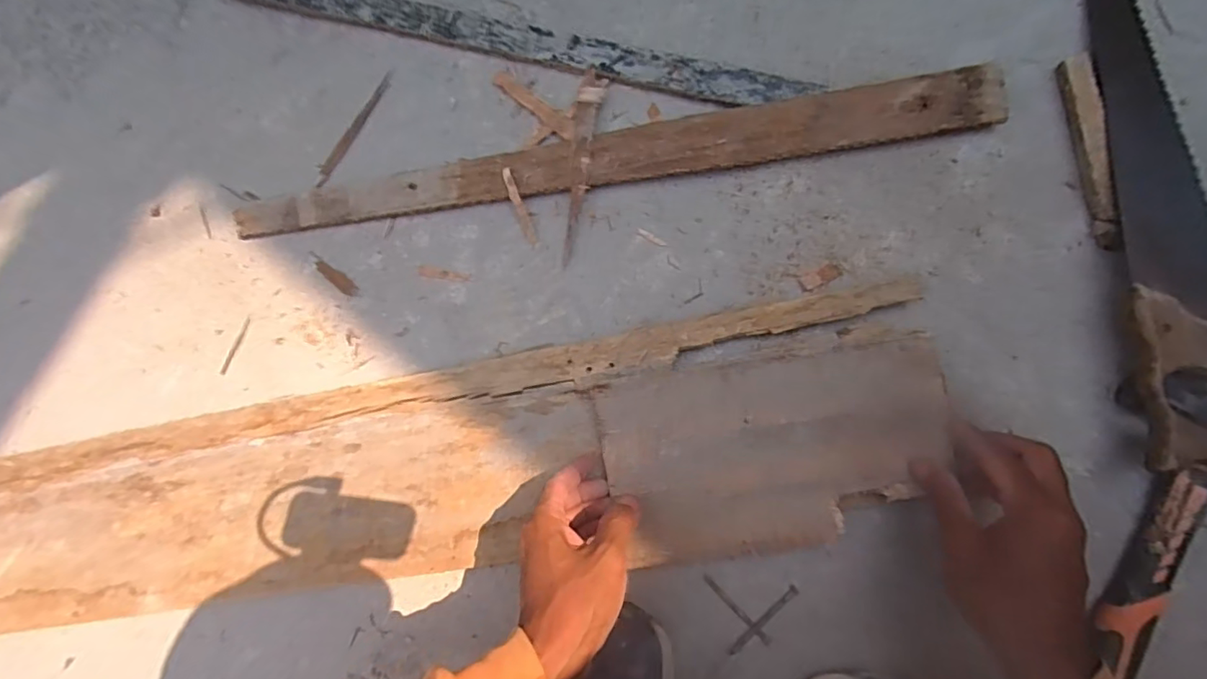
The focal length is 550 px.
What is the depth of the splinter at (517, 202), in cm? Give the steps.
Opposite edges: (504, 168), (535, 244)
Real size ~ 7.3 cm
Size in pixels = sqrt((535 - 504)**2 + (244 - 168)**2) = 82 px
Depth = focal length * real size / size in pixels = 550 * 7.3 / 82 = 49.0 cm
